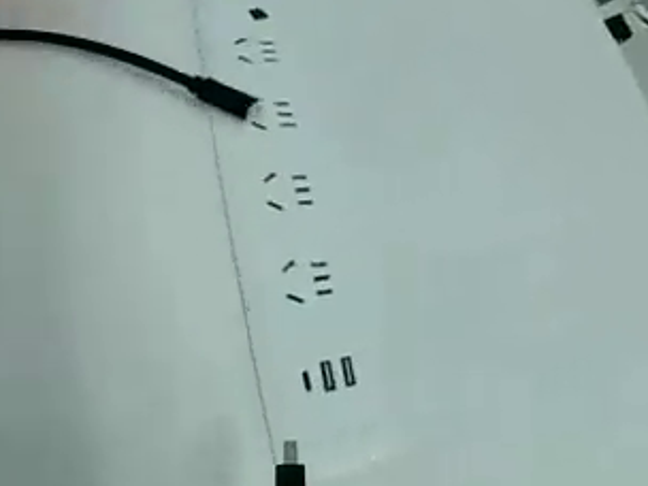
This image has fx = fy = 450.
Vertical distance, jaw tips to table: 0.051 m
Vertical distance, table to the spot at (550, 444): 0.000 m
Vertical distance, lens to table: 0.174 m
